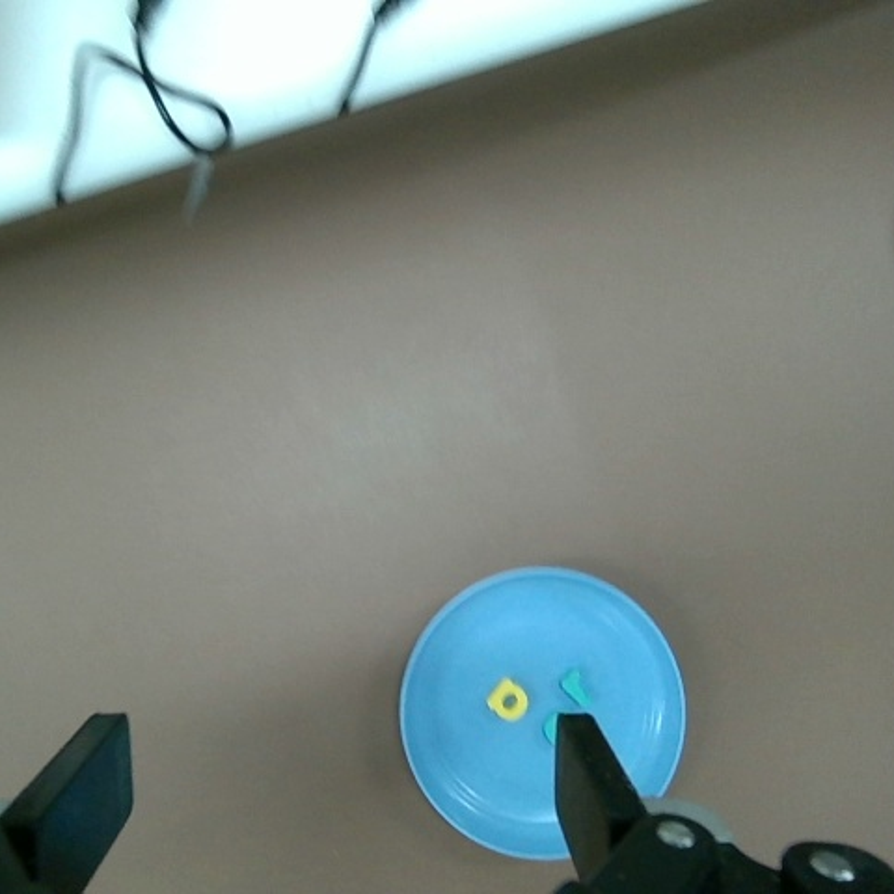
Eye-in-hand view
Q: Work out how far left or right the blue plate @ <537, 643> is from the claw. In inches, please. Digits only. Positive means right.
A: +4.5
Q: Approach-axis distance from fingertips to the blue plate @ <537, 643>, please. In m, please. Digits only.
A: 0.348
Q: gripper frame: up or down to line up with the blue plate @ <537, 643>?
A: down
